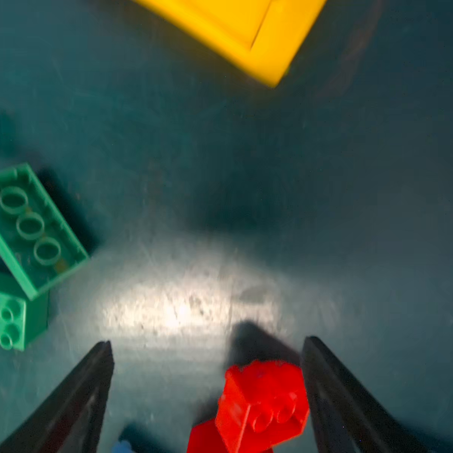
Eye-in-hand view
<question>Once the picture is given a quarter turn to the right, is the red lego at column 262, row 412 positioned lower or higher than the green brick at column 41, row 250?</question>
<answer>Lower.</answer>
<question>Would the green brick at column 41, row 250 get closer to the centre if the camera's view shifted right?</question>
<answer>No.</answer>
